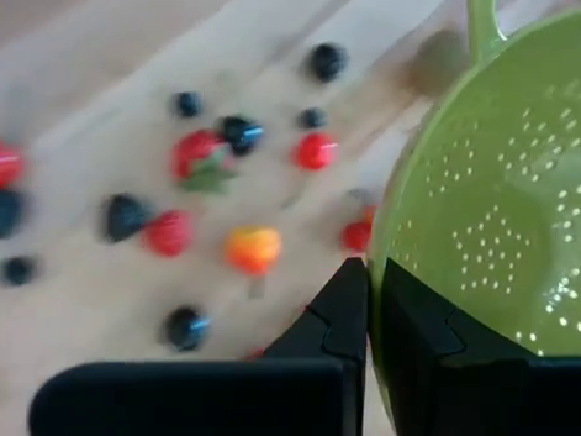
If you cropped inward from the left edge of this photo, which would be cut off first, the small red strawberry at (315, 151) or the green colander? the small red strawberry
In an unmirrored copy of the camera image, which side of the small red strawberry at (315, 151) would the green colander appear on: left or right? right
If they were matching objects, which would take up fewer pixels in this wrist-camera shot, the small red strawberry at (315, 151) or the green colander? the small red strawberry
